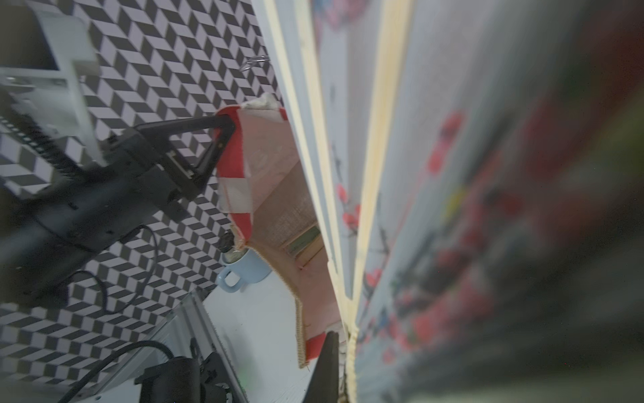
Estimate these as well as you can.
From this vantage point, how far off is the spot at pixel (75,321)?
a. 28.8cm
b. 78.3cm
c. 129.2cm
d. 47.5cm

d

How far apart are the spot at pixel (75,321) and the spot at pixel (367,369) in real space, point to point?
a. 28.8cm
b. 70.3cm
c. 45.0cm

b

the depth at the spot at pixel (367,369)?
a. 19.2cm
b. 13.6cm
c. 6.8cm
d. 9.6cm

c

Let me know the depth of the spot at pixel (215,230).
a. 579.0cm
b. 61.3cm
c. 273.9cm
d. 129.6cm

b

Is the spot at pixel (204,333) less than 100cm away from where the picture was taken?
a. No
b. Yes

b

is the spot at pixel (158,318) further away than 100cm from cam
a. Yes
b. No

b

